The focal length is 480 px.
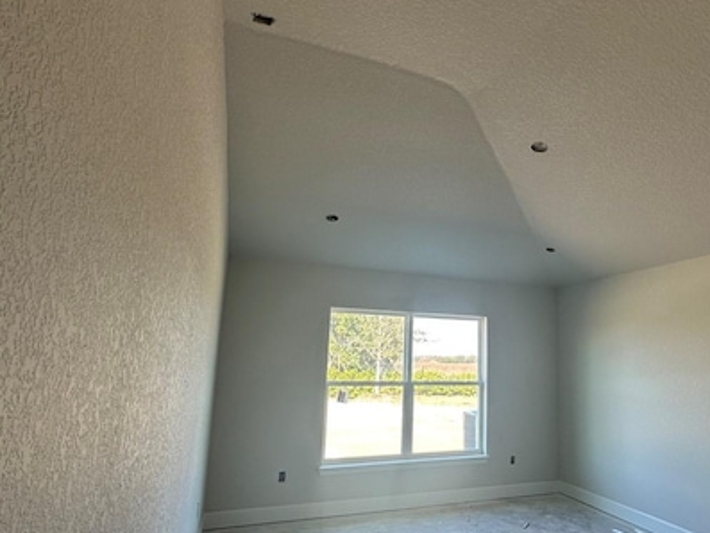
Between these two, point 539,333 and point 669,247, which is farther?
point 539,333

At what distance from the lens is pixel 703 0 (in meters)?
1.80

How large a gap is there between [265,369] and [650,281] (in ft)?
12.7

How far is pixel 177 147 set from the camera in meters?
1.46

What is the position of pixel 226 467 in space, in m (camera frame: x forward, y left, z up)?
(4.60, 1.14, -1.86)

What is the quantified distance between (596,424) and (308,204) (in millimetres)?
3818

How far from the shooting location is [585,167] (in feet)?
10.2

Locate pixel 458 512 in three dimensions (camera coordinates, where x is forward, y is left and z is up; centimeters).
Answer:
(468, -107, -251)

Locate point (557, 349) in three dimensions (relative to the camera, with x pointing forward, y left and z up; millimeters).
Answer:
(5577, -2511, -1032)

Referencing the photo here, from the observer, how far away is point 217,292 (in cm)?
363

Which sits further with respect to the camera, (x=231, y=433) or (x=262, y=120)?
(x=231, y=433)

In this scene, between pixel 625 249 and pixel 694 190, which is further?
pixel 625 249

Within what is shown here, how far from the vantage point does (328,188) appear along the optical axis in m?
3.75

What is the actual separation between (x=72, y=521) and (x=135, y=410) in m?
0.45

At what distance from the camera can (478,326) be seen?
561cm

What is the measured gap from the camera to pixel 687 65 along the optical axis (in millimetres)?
2095

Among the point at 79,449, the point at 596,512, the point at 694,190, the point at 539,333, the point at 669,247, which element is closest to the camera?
the point at 79,449

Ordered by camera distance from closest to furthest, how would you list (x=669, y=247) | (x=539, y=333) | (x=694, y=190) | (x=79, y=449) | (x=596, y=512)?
1. (x=79, y=449)
2. (x=694, y=190)
3. (x=669, y=247)
4. (x=596, y=512)
5. (x=539, y=333)

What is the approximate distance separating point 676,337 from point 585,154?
2.20 meters

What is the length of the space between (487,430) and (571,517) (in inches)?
49.0

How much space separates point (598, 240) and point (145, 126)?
158 inches

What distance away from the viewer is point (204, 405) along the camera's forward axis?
3.46 meters

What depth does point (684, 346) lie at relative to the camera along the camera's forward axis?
3.85 metres
